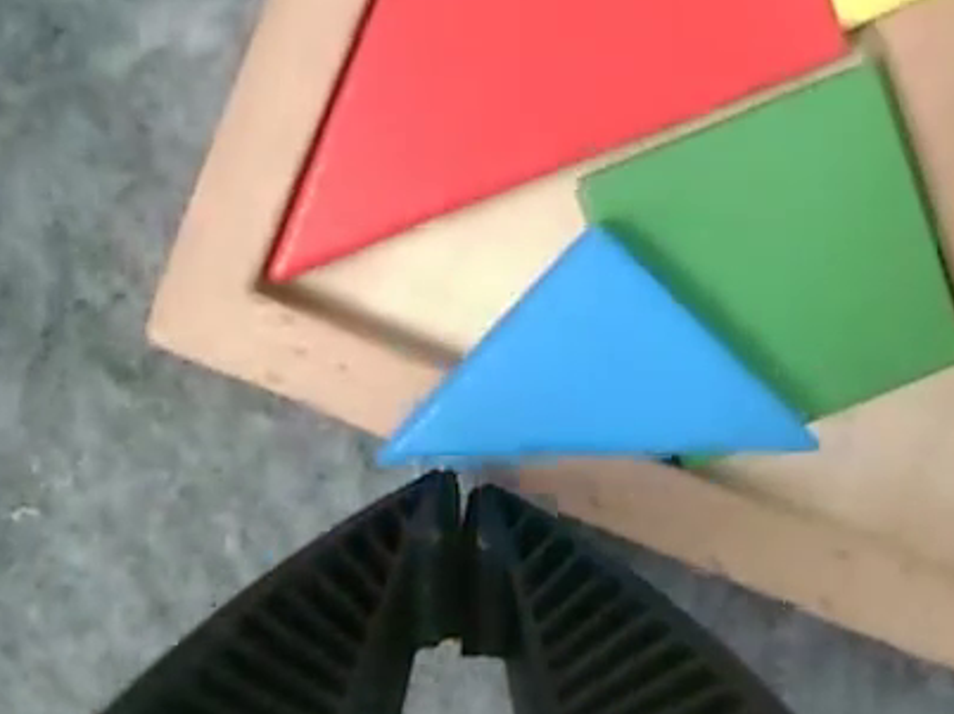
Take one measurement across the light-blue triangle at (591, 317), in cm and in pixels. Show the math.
True size ≈ 2.5 cm
Endpoints: (588, 231), (598, 454)
Size in the image = √((598 - 588)² + (454 - 231)²) = 223 px
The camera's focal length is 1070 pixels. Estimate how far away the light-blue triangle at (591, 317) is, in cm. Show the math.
Distance = focal length · true size / size in the image = 1070 · 2.5 / 223 = 12.0 cm
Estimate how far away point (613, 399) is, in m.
0.12
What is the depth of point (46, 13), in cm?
12.2
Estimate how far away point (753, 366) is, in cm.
12.3
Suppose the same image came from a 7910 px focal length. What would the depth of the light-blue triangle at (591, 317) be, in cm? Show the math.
Distance = focal length · true size / size in the image = 7910 · 2.5 / 223 = 88.7 cm
